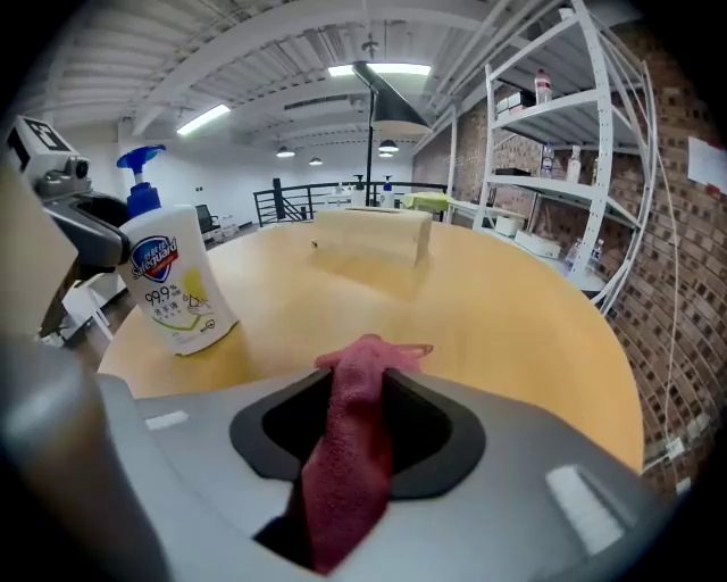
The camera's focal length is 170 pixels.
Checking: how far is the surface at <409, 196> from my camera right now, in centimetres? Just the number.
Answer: 222.4
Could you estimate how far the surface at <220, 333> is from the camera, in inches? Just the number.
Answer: 6.3
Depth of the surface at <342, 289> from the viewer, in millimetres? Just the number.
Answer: 239
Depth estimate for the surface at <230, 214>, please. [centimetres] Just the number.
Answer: 336.4
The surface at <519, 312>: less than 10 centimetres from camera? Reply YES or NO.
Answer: NO
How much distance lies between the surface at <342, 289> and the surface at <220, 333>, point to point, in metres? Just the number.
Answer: 0.163
